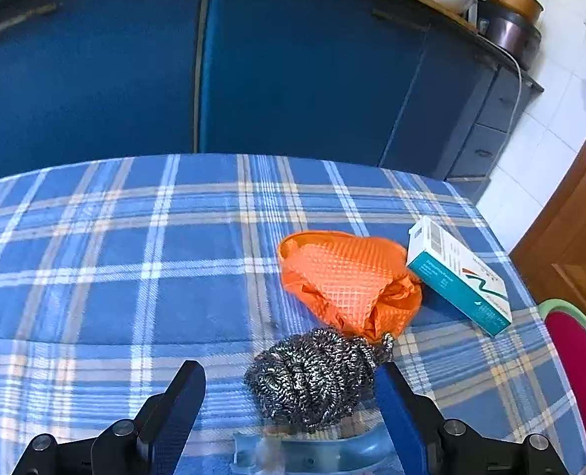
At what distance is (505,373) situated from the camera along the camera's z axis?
15.9 cm

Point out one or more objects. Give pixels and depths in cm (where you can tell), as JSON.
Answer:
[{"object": "blue plaid table", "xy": [101, 294], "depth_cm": 15.9}, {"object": "orange mesh cloth", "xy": [349, 279]}, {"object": "steel wool scrubber", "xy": [312, 378], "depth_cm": 10.7}, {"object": "white-and-teal box", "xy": [458, 274], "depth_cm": 16.8}]

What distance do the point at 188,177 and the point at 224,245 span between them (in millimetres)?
90

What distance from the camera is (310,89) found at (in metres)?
0.519

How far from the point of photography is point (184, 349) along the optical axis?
5.69 inches

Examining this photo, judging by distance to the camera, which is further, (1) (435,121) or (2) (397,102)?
(1) (435,121)

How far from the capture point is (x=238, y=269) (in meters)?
0.189

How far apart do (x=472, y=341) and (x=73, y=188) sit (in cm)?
34.9

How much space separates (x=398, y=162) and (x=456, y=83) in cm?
29.4

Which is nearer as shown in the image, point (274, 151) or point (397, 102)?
point (274, 151)

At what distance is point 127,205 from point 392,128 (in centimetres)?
65.1

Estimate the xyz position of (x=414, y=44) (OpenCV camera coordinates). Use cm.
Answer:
(25.4, -42.8, 53.0)

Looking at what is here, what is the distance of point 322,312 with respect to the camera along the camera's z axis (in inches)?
6.21

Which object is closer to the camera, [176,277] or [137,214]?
[176,277]

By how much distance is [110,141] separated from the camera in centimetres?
40.2

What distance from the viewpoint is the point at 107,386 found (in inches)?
4.73

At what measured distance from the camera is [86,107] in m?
0.343

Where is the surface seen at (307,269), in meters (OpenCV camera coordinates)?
(0.008, 0.017, 0.162)
